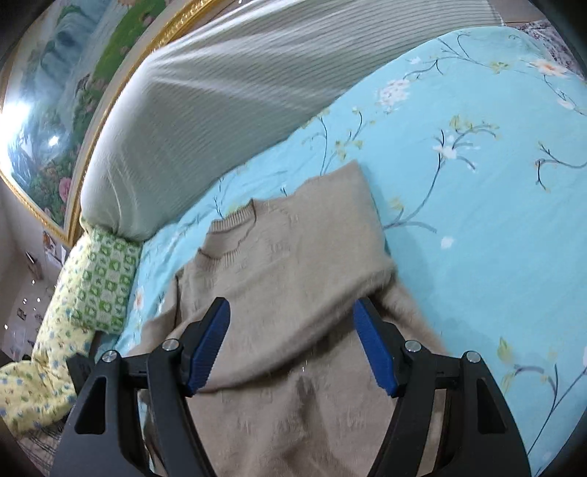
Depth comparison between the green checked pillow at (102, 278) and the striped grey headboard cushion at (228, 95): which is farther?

the green checked pillow

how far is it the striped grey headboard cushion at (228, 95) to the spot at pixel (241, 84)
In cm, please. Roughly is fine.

4 centimeters

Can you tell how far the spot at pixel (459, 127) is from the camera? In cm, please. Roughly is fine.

19 centimeters

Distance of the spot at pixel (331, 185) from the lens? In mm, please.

277 millimeters

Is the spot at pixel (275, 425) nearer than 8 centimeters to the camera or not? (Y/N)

N

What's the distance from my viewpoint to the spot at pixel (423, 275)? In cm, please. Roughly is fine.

16 centimeters

